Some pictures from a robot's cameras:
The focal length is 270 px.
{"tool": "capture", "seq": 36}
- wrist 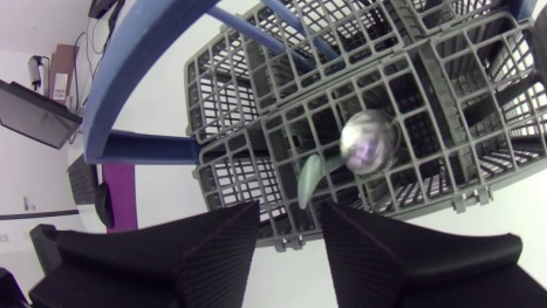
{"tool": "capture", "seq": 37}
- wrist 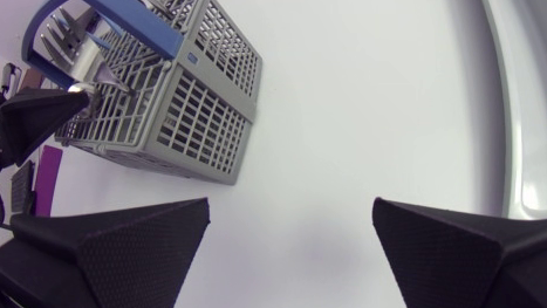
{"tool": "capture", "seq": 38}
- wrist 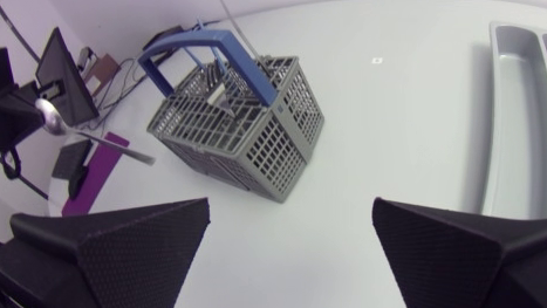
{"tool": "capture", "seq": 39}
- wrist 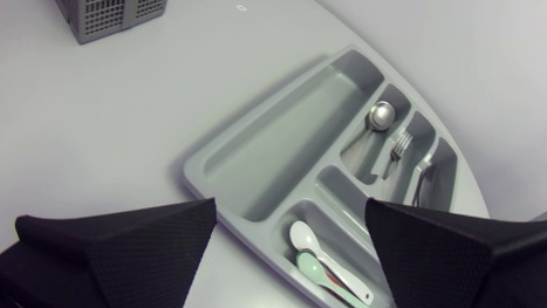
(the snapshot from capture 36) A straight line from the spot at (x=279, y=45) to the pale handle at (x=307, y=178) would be 7 centimetres long.
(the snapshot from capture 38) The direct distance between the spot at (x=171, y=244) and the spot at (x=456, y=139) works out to 32 centimetres.
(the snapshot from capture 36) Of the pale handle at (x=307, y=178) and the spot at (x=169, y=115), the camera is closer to the pale handle at (x=307, y=178).
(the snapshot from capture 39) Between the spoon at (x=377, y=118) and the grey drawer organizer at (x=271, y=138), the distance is 19 centimetres.
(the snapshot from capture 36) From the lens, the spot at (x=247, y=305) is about 34 centimetres away.
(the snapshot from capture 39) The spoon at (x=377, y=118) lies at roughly 40 centimetres from the camera.
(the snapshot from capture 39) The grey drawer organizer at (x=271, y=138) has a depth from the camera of 31 centimetres.
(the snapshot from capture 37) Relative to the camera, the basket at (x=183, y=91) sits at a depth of 18 centimetres.
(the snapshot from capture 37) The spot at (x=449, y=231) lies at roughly 5 centimetres from the camera.
